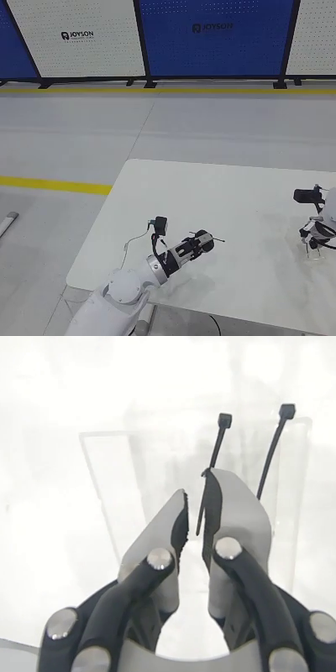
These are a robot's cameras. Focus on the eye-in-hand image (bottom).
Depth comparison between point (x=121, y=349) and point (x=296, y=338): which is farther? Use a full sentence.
Looking at point (x=121, y=349) and point (x=296, y=338), the one further back is point (x=121, y=349).
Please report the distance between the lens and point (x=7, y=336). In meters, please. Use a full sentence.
From the lens, point (x=7, y=336) is about 0.14 meters away.
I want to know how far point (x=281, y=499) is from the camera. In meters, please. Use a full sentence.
The range from the camera to point (x=281, y=499) is 0.14 meters.
